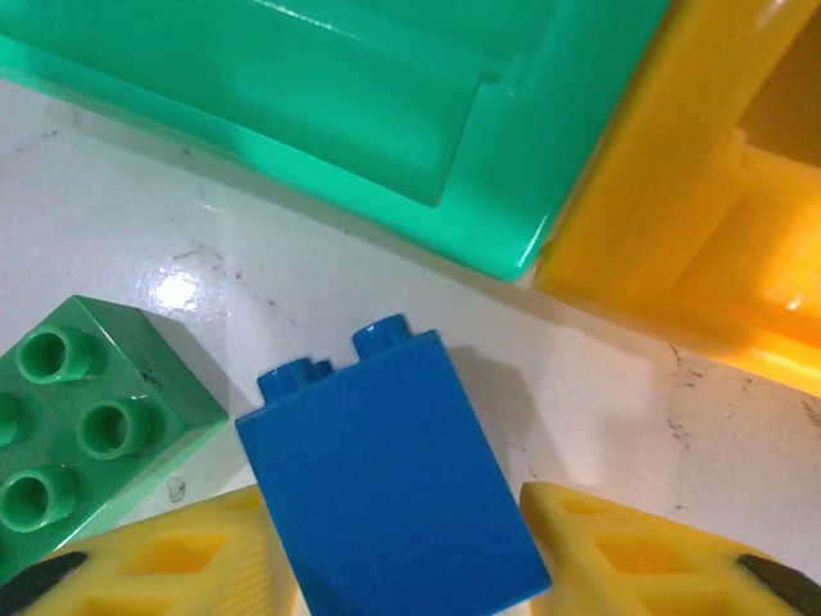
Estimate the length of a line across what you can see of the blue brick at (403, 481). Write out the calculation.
Physical size ≈ 3.0 cm
Opposite edges: (281, 538), (486, 444)
Size in the image = √((486 - 281)² + (538 - 444)²) = 226 px
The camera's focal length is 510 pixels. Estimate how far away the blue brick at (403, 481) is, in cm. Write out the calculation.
Depth = focal length · physical size / size in the image = 510 · 3.0 / 226 = 6.8 cm
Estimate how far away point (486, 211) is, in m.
0.067
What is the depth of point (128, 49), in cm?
7.4
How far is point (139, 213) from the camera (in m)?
0.107
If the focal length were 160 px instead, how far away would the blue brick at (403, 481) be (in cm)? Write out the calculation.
Depth = focal length · physical size / size in the image = 160 · 3.0 / 226 = 2.1 cm
